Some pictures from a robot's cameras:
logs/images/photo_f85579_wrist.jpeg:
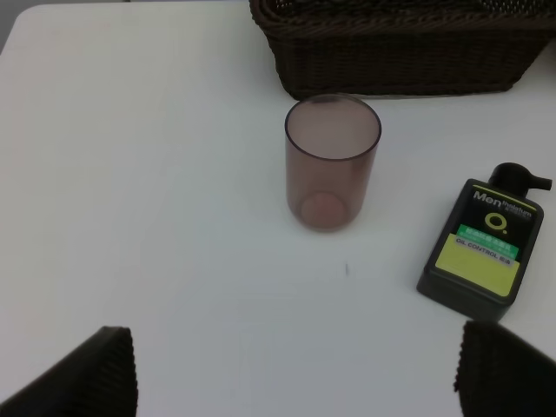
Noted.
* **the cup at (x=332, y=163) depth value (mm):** 367
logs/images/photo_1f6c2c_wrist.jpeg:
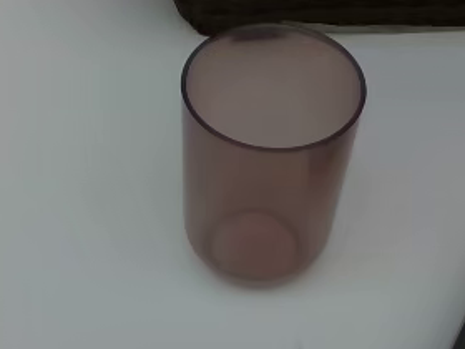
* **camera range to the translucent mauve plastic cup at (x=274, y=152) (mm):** 365
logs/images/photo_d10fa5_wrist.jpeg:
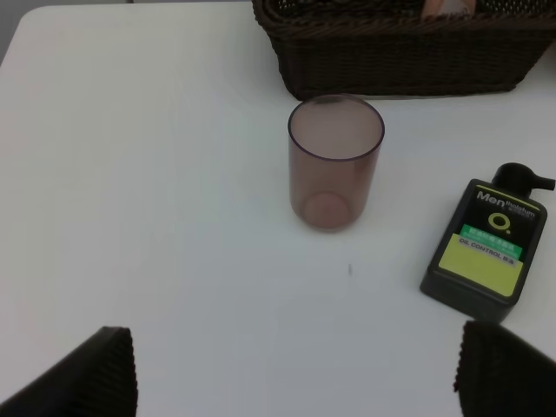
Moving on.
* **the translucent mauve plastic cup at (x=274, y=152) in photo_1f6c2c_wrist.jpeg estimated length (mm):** 113
